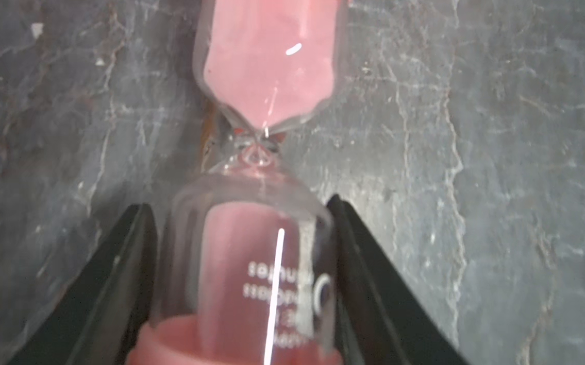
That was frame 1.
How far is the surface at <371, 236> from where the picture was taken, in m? 0.086 m
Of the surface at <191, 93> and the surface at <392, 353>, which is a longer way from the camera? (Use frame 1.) the surface at <191, 93>
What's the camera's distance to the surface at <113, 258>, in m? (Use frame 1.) 0.070 m
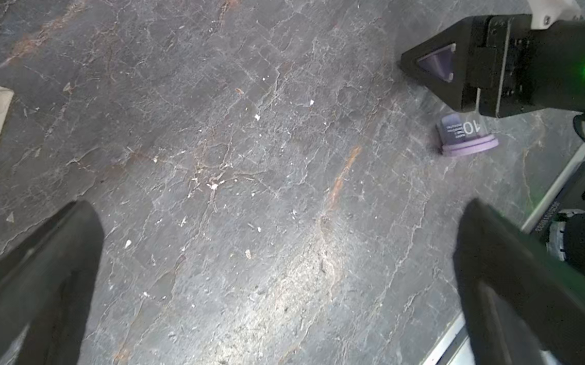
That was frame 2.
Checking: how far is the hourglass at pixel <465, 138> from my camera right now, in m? 0.369 m
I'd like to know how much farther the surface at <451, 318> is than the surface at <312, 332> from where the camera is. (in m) 0.061 m
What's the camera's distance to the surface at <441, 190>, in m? 0.368 m
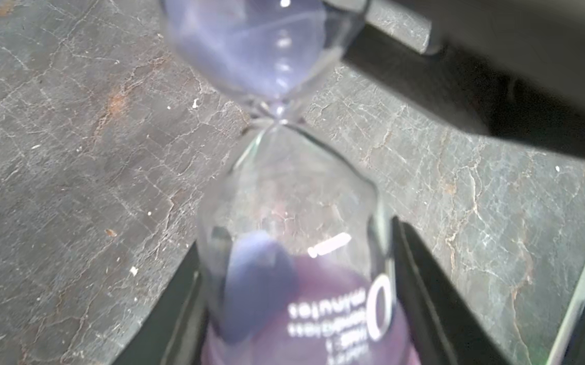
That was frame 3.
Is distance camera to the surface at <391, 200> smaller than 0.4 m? yes
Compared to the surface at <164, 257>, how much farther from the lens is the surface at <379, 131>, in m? 0.074 m
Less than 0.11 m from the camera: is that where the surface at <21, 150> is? no
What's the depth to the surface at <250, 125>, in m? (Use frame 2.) 0.288 m
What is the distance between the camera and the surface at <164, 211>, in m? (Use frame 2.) 0.257 m
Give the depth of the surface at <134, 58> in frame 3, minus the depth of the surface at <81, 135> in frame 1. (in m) 0.140 m
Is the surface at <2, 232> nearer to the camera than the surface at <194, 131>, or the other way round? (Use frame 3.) the surface at <2, 232>
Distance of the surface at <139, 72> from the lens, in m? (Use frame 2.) 0.248 m
